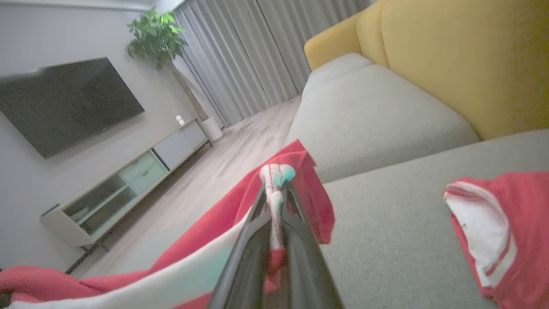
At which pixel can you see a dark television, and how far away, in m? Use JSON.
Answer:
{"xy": [64, 103], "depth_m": 1.846}

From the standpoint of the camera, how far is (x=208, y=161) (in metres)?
2.611

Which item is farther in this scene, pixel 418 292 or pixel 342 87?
pixel 342 87

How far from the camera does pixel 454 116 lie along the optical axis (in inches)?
20.20

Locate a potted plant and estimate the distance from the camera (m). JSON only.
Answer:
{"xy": [156, 34], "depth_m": 2.650}

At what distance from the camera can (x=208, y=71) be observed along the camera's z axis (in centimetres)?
362.5

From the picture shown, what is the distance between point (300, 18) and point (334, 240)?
3.529 meters

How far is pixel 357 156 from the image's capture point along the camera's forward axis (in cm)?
56.9

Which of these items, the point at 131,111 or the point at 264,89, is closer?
the point at 131,111

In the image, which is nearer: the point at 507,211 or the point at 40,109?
the point at 507,211

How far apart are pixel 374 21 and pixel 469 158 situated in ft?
4.584

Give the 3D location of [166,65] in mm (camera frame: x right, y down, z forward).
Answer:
(-1632, -1603, 3118)

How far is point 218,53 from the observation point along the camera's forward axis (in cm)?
344.5

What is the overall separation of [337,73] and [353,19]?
1152 millimetres

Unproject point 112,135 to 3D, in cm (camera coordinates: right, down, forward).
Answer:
(-173.9, -38.6, 221.1)

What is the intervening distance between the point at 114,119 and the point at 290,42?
101.16 inches

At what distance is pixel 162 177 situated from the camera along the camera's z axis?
2299mm

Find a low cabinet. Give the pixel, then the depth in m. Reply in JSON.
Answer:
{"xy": [120, 189], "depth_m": 1.921}

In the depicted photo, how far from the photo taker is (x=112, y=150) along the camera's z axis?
2171 mm

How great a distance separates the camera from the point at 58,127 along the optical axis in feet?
5.810
